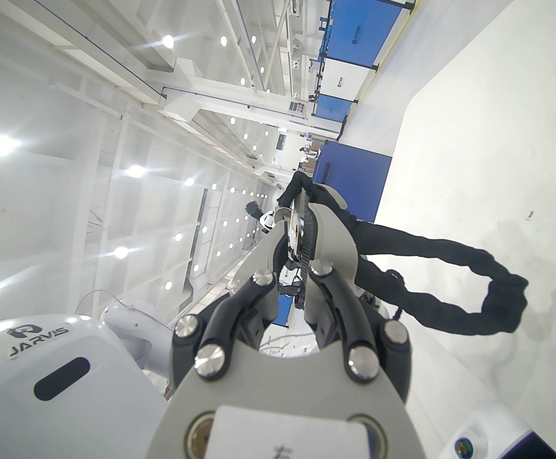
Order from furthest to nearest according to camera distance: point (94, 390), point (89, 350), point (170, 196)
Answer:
1. point (170, 196)
2. point (89, 350)
3. point (94, 390)

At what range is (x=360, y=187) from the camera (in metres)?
1.188

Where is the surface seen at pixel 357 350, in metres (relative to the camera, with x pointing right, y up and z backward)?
(0.023, -0.038, -0.059)

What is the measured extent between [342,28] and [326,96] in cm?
174.7

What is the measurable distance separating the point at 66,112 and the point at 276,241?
353.6 centimetres

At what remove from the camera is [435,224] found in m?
0.390

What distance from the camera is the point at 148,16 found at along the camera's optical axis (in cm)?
270.7

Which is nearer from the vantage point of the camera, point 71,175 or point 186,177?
point 71,175

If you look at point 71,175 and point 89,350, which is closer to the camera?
point 89,350

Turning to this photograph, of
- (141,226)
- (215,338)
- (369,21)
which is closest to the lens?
(215,338)

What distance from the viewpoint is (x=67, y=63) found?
2141 millimetres

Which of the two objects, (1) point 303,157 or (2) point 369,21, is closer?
(2) point 369,21

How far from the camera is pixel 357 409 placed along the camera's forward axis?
0.158 feet

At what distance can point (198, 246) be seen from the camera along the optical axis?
5.454 meters

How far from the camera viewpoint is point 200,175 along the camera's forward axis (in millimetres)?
4907

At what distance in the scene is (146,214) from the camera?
3723mm

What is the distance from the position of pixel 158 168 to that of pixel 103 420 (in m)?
4.195

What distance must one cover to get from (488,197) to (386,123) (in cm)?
284.6

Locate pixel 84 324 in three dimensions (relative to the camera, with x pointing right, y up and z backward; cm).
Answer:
(-29.6, -16.0, -29.4)

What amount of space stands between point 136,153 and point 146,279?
2399 millimetres

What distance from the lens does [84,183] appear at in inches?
103.18

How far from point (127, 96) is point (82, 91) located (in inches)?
24.22

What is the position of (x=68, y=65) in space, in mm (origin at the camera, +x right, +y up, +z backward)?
(-2446, 1768, -2159)
